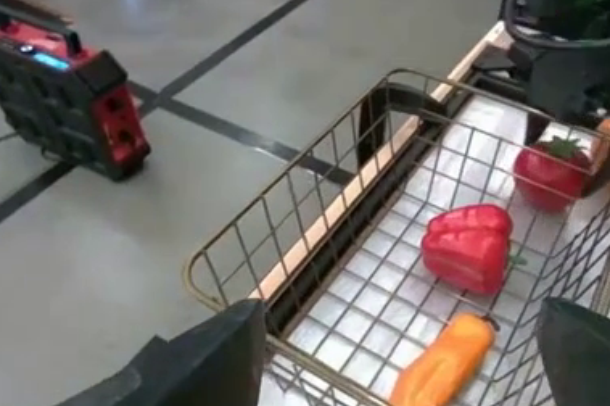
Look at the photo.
For alignment with the orange carrot, how much vertical motion in the tool frame does the gripper need?
Options: 15.8cm down | 15.8cm up
-> 15.8cm down
How far is the orange carrot displaced sideways from the gripper fingers?
Options: 4.3cm to the right | 4.3cm to the left
-> 4.3cm to the right
left or right for the red pepper
Options: left | right
-> right
The orange carrot — how far ahead of the fingertips along the approach axis?
Options: 20.4cm | 9.9cm | 86.5cm | 42.0cm
-> 20.4cm
If the gripper moves 20cm in the direction it points, is it still short of the red pepper, or not?
Options: No | Yes
-> Yes
